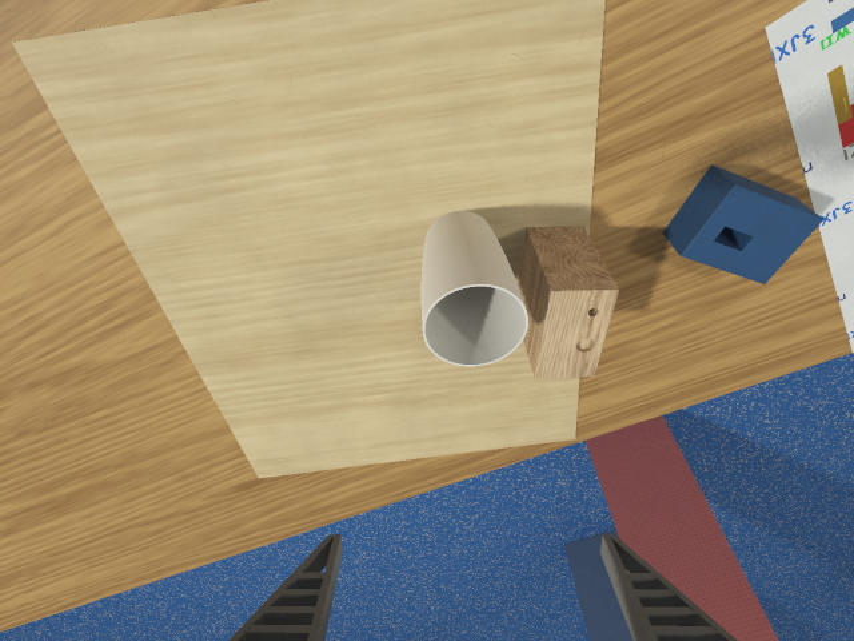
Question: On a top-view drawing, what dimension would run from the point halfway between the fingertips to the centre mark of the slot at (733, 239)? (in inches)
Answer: 7.6

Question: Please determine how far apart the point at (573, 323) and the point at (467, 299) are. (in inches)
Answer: 2.8

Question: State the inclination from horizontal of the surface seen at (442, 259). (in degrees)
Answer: 87

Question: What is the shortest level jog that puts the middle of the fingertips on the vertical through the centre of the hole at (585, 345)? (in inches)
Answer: 4.8

